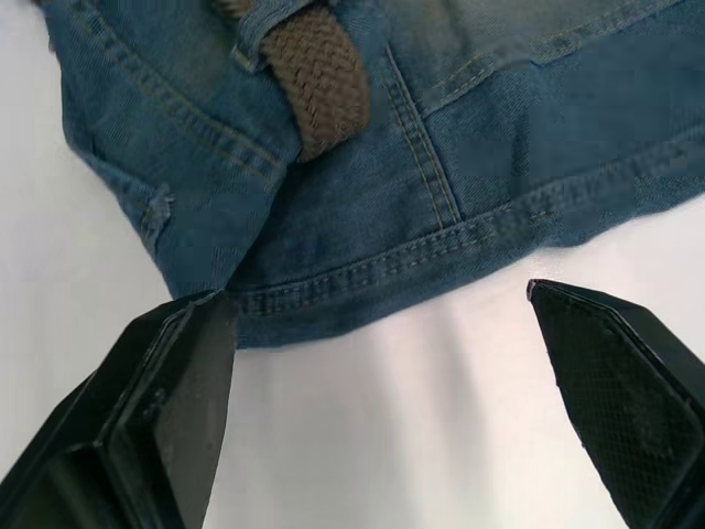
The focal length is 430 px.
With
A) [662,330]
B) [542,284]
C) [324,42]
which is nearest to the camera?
[662,330]

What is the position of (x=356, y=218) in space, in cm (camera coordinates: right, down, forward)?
(0.2, -1.7, 18.4)

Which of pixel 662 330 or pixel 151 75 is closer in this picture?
pixel 662 330

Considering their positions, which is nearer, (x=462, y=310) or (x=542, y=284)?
(x=542, y=284)

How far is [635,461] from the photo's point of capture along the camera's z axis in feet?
0.220

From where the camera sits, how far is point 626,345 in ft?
0.222

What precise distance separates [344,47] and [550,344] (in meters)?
0.117

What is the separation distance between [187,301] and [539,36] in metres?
0.204

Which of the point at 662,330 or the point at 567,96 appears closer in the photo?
the point at 662,330

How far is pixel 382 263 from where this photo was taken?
0.183m

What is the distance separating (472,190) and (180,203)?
12.1cm

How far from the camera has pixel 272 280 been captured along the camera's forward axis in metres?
0.182

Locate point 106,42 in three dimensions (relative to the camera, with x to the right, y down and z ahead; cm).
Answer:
(-9.9, -8.8, 17.4)

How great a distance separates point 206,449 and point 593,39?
0.240 metres

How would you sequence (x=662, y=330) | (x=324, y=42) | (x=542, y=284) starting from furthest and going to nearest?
(x=324, y=42), (x=542, y=284), (x=662, y=330)

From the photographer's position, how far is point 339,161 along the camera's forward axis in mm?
184

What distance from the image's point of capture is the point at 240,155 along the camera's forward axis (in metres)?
0.155

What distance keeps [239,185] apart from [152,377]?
0.103 metres

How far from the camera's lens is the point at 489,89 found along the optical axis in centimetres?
19.9

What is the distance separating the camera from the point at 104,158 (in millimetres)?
171

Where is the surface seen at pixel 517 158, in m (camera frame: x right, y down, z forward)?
(0.080, -0.049, 0.208)

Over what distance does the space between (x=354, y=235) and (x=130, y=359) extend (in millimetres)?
127

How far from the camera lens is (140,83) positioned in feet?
0.553
